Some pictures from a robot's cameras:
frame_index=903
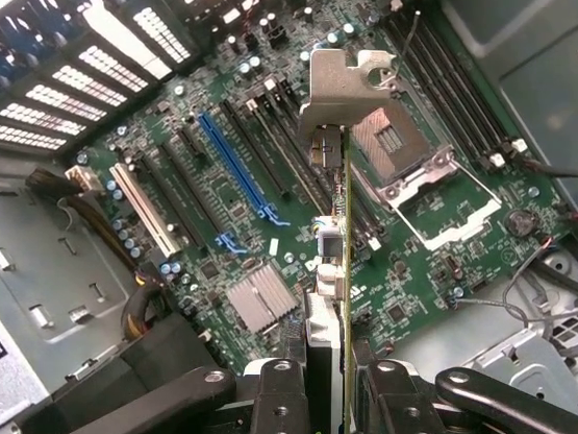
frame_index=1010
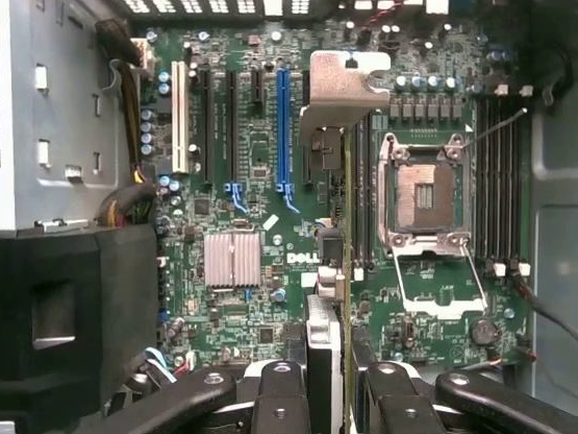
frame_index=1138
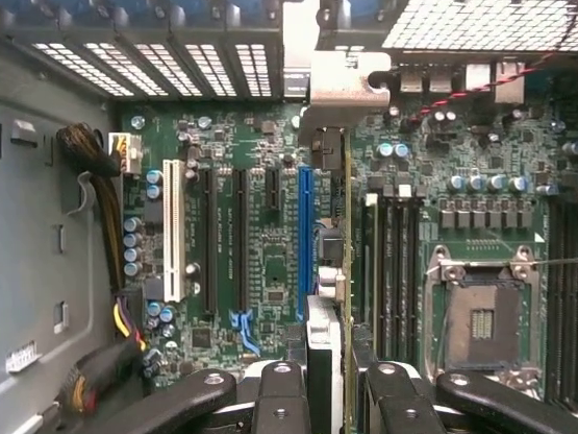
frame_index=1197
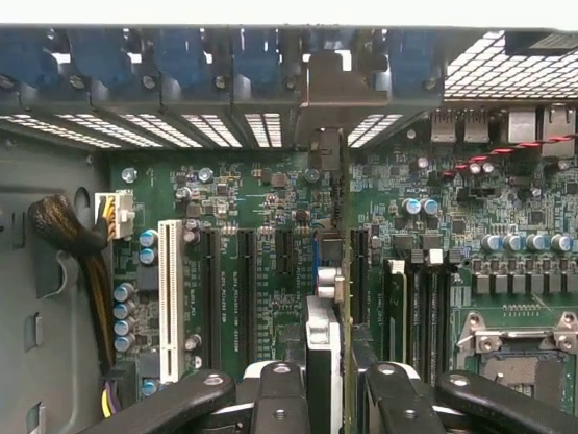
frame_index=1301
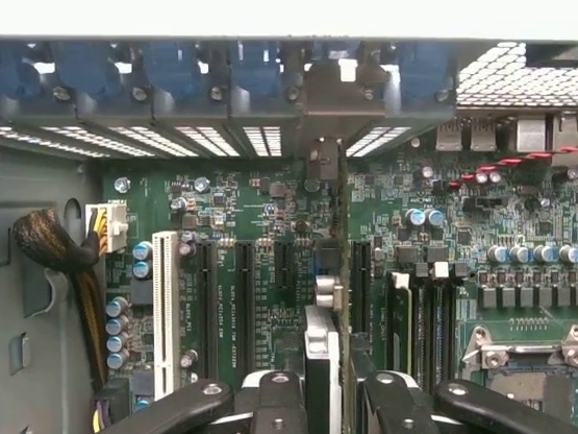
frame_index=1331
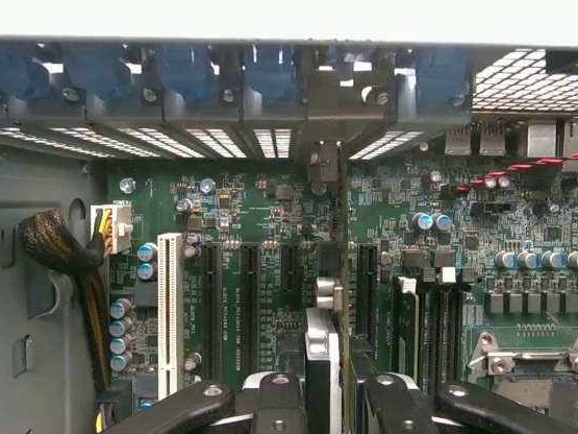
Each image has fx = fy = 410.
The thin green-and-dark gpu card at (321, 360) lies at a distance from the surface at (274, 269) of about 92 mm.
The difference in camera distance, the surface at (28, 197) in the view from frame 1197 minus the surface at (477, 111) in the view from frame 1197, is -41 mm.
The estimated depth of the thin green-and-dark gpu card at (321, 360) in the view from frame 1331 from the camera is 130 mm.
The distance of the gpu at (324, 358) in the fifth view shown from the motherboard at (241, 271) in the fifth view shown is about 96 mm.
